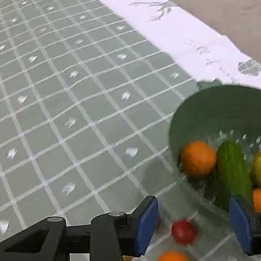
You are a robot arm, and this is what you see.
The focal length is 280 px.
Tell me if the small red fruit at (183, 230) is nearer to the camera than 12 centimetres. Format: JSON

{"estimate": false}

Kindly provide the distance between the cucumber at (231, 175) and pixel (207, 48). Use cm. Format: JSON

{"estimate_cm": 33.0}

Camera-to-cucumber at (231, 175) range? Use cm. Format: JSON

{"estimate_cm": 28.8}

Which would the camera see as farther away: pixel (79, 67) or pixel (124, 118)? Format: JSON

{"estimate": "pixel (79, 67)"}

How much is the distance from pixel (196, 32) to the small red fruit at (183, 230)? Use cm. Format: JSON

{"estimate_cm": 43.8}

